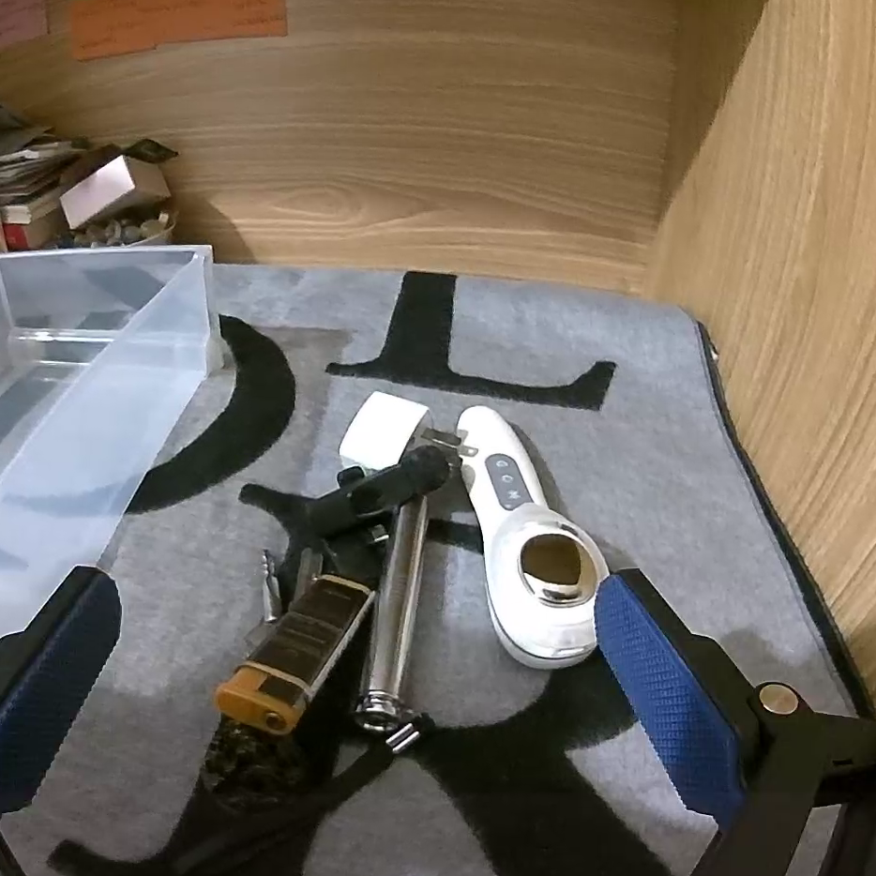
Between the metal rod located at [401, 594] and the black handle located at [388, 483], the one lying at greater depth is the black handle.
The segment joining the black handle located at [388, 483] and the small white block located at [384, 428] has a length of 27mm.
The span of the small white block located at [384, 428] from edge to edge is 36mm.
